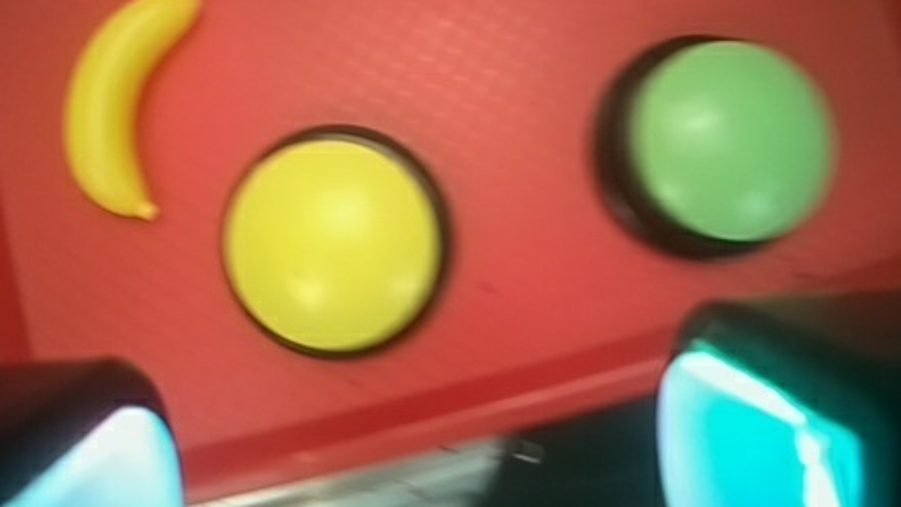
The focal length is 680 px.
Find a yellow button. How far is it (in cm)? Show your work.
Location: (332, 240)
Endpoints: (223, 243), (442, 243)
Apparent span = 442 - 223 = 219 px
Real span ≈ 7.7 cm
Depth = focal length * real span / apparent span = 680 * 7.7 / 219 = 23.9 cm
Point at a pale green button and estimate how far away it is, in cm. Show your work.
Location: (728, 127)
Endpoints: (731, 41), (731, 240)
Apparent span = 240 - 41 = 199 px
Real span ≈ 7.1 cm
Depth = focal length * real span / apparent span = 680 * 7.1 / 199 = 24.3 cm
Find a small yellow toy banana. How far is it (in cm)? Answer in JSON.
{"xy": [127, 45], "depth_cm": 24.8}
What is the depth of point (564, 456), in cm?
23.5
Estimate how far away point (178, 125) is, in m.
0.265
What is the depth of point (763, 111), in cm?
23.5
